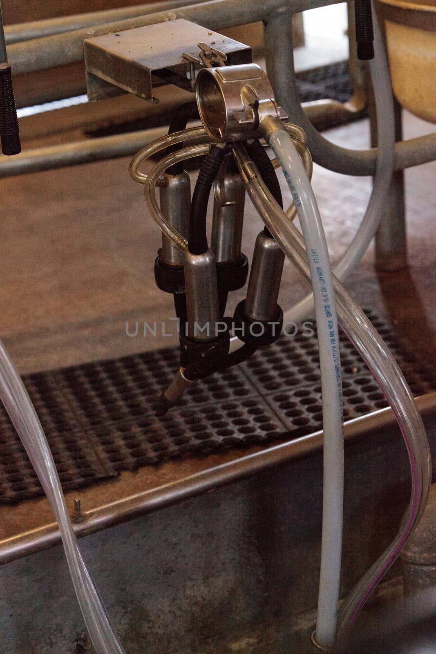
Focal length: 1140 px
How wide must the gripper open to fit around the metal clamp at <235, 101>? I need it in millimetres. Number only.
119
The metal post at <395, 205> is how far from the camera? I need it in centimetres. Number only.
271.4
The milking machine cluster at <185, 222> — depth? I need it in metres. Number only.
1.749
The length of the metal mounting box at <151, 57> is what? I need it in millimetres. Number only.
240
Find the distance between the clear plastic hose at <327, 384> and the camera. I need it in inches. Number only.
60.8
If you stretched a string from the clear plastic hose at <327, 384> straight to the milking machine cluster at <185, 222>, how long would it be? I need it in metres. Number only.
0.372
